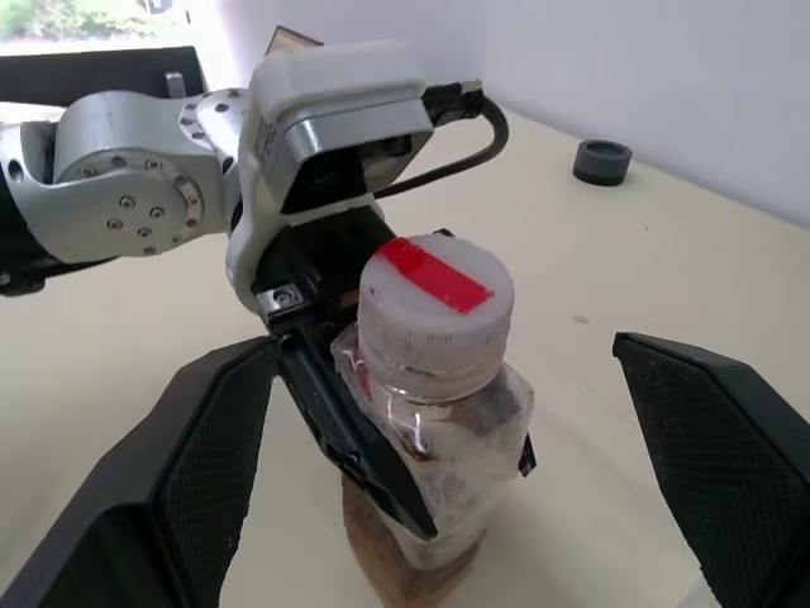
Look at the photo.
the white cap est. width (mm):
37
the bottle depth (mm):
120
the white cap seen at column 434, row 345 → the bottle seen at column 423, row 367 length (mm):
8
